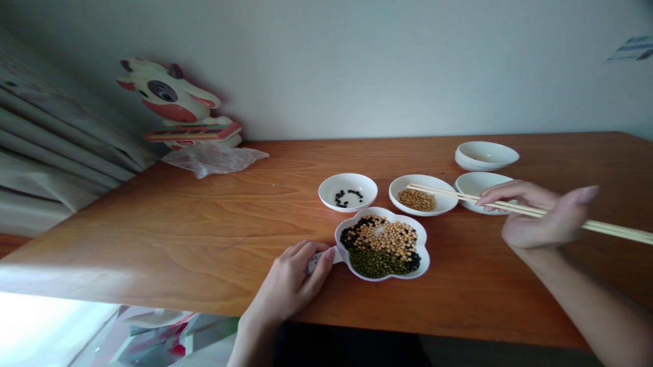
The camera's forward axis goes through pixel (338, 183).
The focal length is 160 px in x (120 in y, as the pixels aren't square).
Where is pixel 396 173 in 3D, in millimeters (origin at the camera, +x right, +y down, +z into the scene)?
(154, -37, 424)

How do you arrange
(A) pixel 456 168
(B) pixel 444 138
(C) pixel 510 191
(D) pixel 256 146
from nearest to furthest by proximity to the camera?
(C) pixel 510 191 → (A) pixel 456 168 → (B) pixel 444 138 → (D) pixel 256 146

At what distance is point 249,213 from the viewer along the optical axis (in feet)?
1.150

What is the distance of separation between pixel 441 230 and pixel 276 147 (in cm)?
56.7

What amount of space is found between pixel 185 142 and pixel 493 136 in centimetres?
93.4

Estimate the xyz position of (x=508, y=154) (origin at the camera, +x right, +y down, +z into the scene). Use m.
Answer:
(0.401, -0.095, 0.375)

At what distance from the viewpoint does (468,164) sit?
1.274 feet

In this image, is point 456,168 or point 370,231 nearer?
point 370,231

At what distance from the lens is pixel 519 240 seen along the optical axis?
0.168 m

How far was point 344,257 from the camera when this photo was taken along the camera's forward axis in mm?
231

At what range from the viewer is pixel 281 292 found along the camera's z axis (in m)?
0.193

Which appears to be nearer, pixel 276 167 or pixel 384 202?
pixel 384 202

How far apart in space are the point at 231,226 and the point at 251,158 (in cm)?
27.5

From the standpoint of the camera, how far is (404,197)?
336 mm

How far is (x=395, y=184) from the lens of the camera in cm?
31.8

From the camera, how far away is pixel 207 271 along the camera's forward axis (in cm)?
26.5

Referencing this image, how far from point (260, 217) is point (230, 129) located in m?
0.404

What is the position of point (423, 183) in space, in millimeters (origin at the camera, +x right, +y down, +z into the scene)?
(164, -1, 310)

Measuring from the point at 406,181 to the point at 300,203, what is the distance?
9.30 inches

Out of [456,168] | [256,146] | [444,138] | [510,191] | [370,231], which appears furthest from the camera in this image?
[256,146]

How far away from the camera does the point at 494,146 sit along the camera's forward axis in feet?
1.270

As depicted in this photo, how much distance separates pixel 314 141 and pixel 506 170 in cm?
60.9
